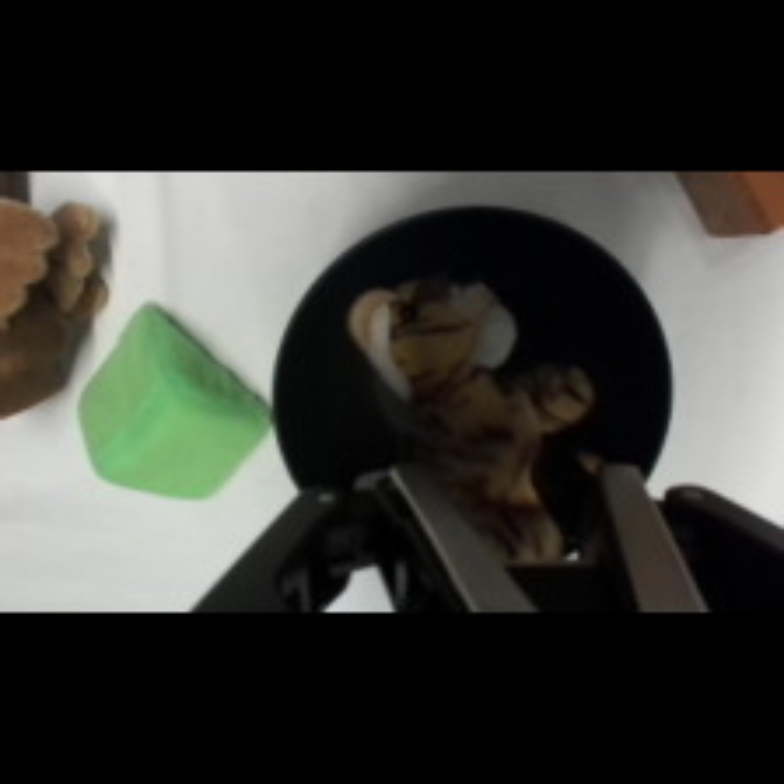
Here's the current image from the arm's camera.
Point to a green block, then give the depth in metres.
<166, 404>, 0.214 meters
